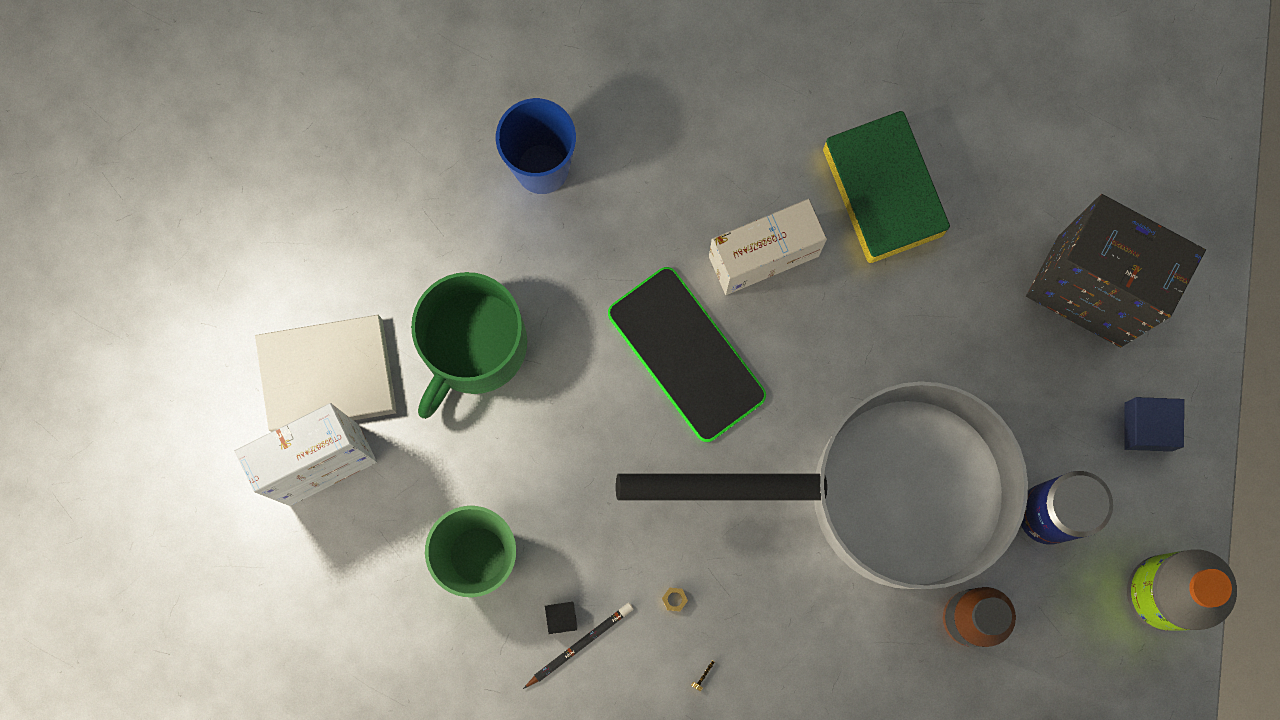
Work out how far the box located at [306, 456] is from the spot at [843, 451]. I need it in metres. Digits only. 0.47
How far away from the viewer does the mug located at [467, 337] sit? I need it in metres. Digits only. 1.79
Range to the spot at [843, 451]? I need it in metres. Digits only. 1.78
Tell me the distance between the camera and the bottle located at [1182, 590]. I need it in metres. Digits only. 1.64
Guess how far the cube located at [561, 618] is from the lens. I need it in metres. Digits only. 1.74
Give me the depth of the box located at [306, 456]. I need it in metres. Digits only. 1.61
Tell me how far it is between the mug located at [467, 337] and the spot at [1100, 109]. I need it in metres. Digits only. 0.59
